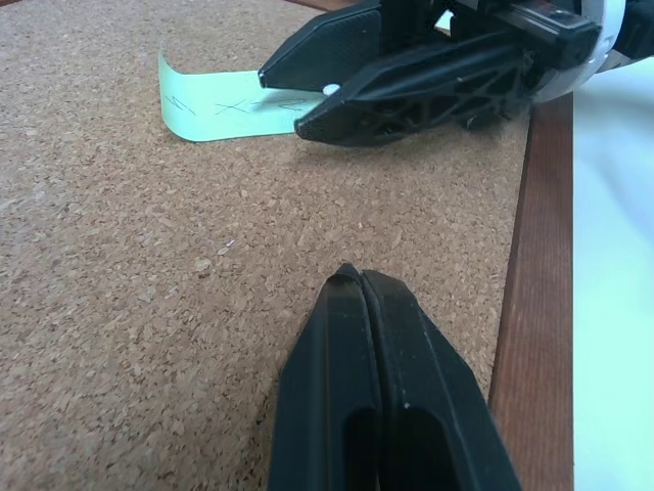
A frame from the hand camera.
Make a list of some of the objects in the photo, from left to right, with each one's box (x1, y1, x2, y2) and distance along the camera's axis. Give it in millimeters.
1. cork board: [0, 0, 527, 490]; 101 mm
2. mint green paper strip: [159, 53, 325, 142]; 158 mm

